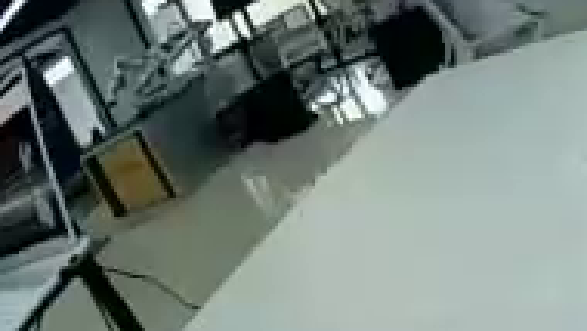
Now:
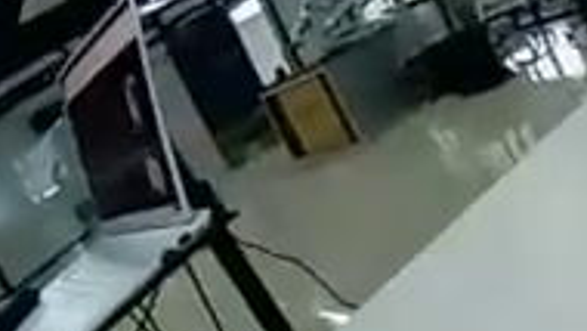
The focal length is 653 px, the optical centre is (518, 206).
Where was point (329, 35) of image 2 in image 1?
[141, 92]
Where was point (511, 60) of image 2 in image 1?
[315, 103]
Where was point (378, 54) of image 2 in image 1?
[189, 107]
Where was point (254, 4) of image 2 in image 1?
[67, 65]
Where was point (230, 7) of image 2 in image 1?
[44, 69]
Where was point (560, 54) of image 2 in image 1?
[363, 94]
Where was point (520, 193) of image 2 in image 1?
[317, 205]
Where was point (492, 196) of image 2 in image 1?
[297, 210]
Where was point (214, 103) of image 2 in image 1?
hidden
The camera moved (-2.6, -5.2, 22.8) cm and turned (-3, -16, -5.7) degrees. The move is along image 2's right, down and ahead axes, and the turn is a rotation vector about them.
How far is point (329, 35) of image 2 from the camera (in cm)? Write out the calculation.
In image 1: (141, 92)
Lens distortion: too large to triangulate
Depth ≈ 473.1 cm
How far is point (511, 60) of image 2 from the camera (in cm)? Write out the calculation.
In image 1: (315, 103)
Lens distortion: too large to triangulate
Depth ≈ 459.8 cm
